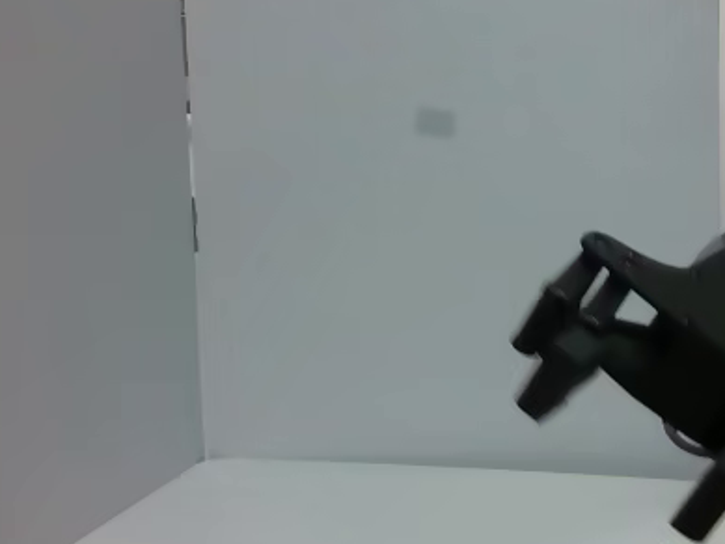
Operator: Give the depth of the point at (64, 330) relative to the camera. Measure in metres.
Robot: The point at (64, 330) sits about 0.732 m away.
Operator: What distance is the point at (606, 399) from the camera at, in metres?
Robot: It's about 0.846 m away.
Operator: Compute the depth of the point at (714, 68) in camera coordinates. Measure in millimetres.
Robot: Estimated at 803 mm.
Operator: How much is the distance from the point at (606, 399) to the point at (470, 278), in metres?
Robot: Just about 0.135 m.
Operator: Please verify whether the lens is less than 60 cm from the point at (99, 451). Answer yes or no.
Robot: no
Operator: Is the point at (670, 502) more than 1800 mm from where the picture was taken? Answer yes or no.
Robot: no
